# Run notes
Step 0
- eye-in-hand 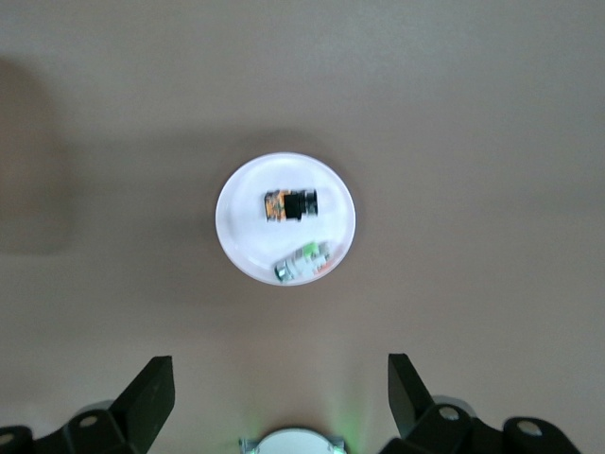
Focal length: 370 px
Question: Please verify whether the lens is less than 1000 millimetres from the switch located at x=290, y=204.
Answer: Yes.

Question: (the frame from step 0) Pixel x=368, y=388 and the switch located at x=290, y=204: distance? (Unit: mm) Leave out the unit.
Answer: 354

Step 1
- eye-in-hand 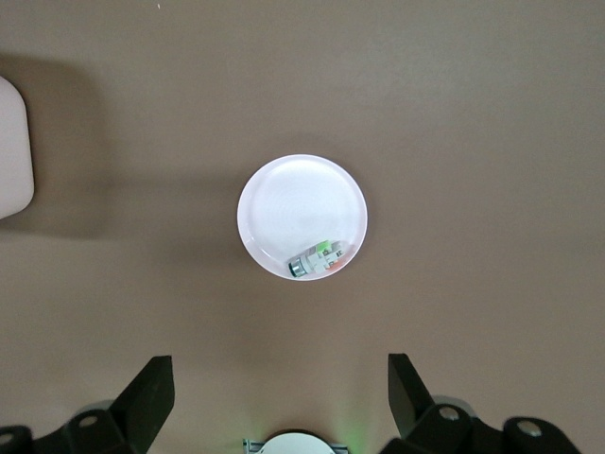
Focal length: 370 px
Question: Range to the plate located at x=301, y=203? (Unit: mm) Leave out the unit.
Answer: 529

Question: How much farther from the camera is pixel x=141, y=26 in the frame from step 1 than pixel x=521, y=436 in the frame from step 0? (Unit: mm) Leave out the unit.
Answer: 387

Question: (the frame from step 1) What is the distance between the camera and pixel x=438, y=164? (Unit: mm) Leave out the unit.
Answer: 505

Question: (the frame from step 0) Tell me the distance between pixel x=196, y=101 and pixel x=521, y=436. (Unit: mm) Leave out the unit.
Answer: 452

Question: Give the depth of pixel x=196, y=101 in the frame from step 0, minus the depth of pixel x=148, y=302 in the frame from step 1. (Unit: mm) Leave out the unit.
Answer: -147

